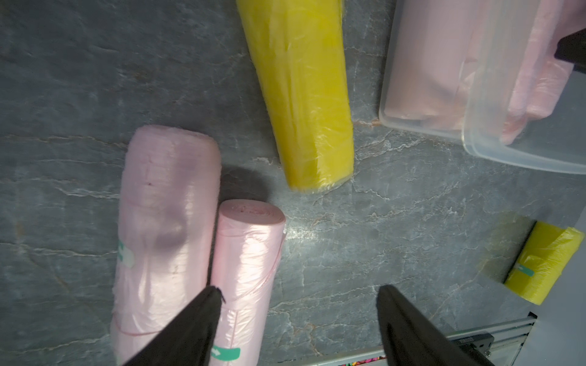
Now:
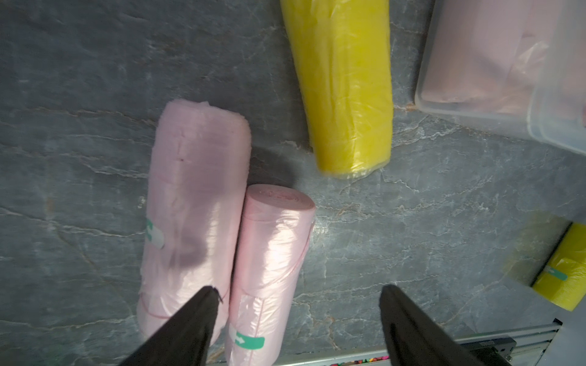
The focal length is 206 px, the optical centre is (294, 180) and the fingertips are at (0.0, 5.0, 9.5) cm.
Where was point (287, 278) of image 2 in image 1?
[260, 289]
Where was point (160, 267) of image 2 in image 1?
[131, 286]
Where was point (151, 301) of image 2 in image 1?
[123, 320]
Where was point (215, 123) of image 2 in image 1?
[182, 149]
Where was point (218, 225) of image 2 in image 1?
[189, 242]
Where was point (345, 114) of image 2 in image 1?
[306, 135]
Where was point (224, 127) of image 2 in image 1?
[191, 152]
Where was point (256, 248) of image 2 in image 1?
[228, 262]
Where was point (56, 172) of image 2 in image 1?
[26, 197]
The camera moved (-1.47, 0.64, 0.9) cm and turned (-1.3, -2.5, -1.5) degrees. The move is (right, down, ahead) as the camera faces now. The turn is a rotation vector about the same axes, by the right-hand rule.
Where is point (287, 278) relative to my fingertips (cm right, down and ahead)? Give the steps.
In image 1: (260, 289)
Lens distortion: small
Corrected for the turn = (260, 289) rotated by (1.3, 2.5, 1.5) degrees = (267, 282)
Shift in x = 267 - 287 = -20 px
Pixels from centre = 267 - 294 = -27 px
Depth = (focal length * move right - pixels from centre * move ahead) / shift = (206 * (-1.47) - (-27) * 0.9) / (-20) = (-302.82 - (-24.3)) / (-20) = -278.52 / (-20) = 13.9 cm
Right of the camera ~ -0.5 cm
Down from the camera ~ 6.2 cm
From the fingertips = (right, down, depth) - fingertips = (-0.5, 6.2, 13.9) - (0.0, 5.0, 9.5) = (-0.5, 1.2, 4.4) cm
Is that point where the fingertips would close? no
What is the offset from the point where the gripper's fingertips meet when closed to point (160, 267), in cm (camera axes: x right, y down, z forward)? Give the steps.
In image 1: (131, 286)
Lens distortion: small
Corrected for the turn = (131, 286) rotated by (1.3, 2.5, 1.5) degrees = (144, 273)
Shift in x = 144 - 160 = -16 px
Pixels from centre = 144 - 294 = -150 px
Depth = (focal length * move right - pixels from centre * move ahead) / shift = (206 * (-1.47) - (-150) * 0.9) / (-16) = (-302.82 - (-135)) / (-16) = -167.82 / (-16) = 10.5 cm
Right of the camera ~ -6.9 cm
Down from the camera ~ 4.2 cm
From the fingertips = (right, down, depth) - fingertips = (-6.9, 4.2, 10.5) - (0.0, 5.0, 9.5) = (-6.9, -0.8, 1.0) cm
Is that point where the fingertips would close? no
